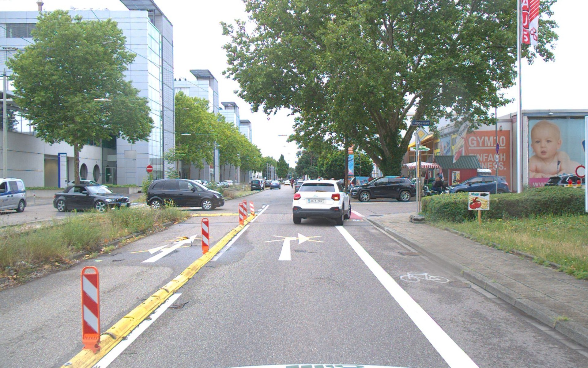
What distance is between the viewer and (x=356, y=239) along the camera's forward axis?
43.8 feet

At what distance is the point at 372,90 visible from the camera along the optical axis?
3206 cm

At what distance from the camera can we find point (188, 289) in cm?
725

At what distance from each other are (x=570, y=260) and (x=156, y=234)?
11.4 metres

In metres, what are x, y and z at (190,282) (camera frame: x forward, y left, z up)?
(7.74, 1.69, -1.52)

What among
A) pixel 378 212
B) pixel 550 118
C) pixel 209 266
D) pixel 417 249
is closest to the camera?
pixel 209 266

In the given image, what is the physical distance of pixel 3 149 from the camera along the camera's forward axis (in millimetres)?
48305

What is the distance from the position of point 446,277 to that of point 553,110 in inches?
1618

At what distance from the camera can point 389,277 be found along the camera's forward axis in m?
8.24

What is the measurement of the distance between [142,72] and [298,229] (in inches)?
2492

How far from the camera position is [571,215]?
15.7m

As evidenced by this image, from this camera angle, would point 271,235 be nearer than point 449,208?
Yes

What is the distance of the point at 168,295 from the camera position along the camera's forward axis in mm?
6716

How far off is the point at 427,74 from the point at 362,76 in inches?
177

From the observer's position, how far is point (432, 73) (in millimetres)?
33897

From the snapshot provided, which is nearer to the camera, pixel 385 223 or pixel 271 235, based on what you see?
pixel 271 235

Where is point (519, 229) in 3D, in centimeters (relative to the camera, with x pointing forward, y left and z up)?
(1364, -609, -128)

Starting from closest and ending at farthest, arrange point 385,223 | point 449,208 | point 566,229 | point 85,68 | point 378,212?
point 566,229 → point 449,208 → point 385,223 → point 378,212 → point 85,68

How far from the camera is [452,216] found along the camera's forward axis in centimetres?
1574

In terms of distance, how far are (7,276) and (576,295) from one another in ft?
27.6

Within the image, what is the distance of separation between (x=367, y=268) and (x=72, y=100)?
45914 mm

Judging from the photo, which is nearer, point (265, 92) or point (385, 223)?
point (385, 223)

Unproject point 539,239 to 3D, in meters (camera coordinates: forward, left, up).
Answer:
(11.46, -5.57, -1.28)
